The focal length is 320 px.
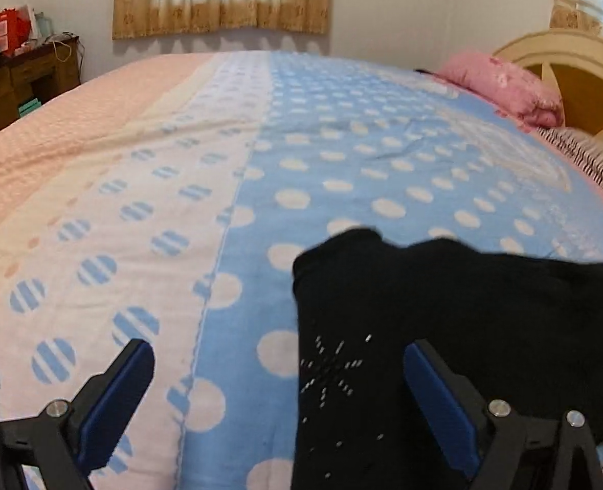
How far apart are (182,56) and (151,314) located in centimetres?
128.9

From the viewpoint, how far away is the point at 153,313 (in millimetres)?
167

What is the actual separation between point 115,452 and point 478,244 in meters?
0.311

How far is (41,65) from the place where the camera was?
1.209m

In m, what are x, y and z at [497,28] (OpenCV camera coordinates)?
(1.197, -1.284, 1.255)

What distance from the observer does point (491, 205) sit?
31.9 centimetres

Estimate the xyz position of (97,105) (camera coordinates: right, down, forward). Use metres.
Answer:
(-0.390, -0.279, 0.472)

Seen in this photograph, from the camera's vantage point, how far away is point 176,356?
0.150m

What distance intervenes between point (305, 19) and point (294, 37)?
0.165m

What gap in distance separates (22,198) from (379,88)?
2.586ft

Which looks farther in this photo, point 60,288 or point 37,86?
point 37,86

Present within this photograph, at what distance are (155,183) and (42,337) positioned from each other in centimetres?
18.1

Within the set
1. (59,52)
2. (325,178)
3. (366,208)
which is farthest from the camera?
(59,52)

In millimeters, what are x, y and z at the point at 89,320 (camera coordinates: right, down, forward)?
(-125, 44, 152)

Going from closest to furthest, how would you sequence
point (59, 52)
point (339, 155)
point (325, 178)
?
point (325, 178), point (339, 155), point (59, 52)

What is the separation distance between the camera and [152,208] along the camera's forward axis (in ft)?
0.794

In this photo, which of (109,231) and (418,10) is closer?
(109,231)

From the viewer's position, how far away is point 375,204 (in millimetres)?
283

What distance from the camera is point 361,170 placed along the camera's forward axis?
0.337 meters

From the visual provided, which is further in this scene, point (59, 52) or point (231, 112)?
point (59, 52)

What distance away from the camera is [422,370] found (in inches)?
3.79

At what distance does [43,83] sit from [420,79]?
2293 mm

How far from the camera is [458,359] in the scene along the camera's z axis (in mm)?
116
